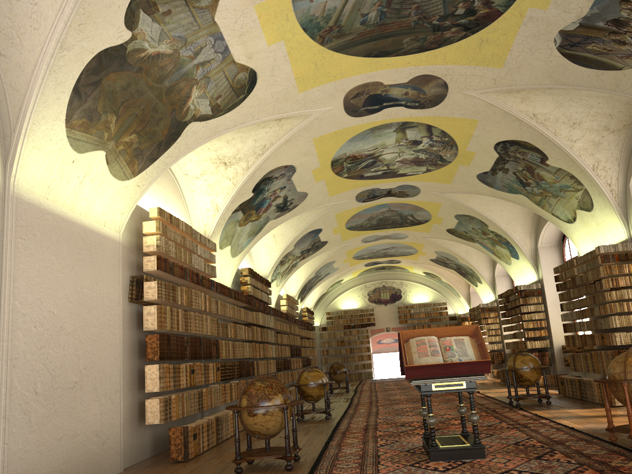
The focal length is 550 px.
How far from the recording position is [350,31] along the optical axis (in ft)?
32.8

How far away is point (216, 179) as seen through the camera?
14.1 m

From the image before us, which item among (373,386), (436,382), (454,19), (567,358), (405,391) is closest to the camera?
(436,382)

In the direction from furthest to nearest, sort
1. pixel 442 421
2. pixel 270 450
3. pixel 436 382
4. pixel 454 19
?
pixel 442 421 → pixel 454 19 → pixel 270 450 → pixel 436 382

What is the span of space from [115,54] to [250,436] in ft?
20.8

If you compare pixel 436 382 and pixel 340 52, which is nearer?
pixel 436 382

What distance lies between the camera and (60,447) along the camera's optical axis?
7652 millimetres

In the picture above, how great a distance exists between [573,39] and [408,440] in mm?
7830

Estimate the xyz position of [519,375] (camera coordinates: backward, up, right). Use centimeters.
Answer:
(-1458, -340, 542)

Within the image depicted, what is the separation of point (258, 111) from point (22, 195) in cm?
550

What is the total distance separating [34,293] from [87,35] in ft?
11.5

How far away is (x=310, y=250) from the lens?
25.3 m

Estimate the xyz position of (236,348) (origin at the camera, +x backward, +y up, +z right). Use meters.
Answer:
(-15.67, -2.88, -2.27)

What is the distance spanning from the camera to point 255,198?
1563cm

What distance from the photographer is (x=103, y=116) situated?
8.38 metres

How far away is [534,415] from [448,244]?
16587 millimetres

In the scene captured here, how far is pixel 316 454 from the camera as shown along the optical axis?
956 cm

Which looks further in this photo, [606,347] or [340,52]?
[606,347]

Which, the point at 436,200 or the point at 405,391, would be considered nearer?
the point at 436,200

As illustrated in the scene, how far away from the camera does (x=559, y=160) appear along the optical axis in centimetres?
1413

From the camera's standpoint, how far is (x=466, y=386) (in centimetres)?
817

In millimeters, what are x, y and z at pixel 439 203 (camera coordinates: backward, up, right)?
(-21406, 1744, 4841)

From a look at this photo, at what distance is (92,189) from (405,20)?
6.22m
